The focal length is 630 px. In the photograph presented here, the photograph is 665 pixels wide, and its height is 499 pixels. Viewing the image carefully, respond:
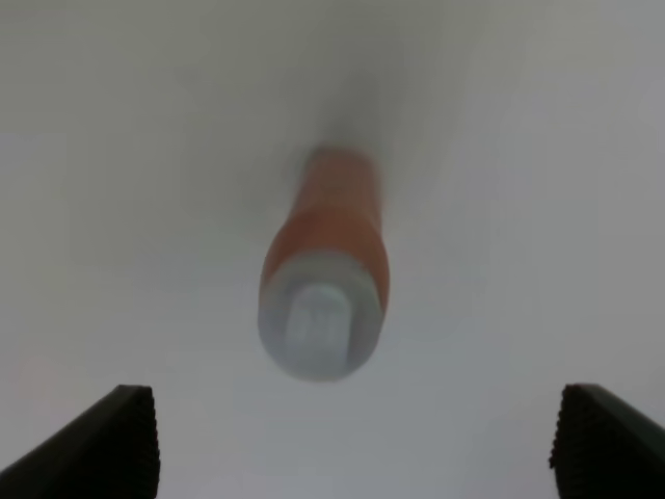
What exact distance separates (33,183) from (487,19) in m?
0.187

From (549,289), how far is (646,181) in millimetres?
56

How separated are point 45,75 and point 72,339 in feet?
0.362

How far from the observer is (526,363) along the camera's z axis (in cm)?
27.3

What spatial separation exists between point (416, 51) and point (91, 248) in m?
0.153

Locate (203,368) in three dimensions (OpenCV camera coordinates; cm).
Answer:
(-5.7, 5.3, 27.9)

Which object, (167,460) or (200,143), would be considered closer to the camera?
(200,143)

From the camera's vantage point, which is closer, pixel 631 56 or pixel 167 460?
pixel 631 56

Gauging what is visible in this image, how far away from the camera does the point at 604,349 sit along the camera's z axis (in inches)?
10.65

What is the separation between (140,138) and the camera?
250 mm

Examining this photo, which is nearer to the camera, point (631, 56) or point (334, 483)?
point (631, 56)

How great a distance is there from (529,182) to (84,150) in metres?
0.176

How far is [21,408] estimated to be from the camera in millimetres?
286

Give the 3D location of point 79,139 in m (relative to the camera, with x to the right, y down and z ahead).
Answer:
(-0.099, -0.042, 0.250)

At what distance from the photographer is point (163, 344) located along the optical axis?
0.276 metres

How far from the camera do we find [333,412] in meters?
0.284

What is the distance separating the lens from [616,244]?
0.257 m

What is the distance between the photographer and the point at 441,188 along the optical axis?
0.252m

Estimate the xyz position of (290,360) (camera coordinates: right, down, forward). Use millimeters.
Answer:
(-10, 26, 144)

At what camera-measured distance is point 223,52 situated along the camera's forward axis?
0.239 metres
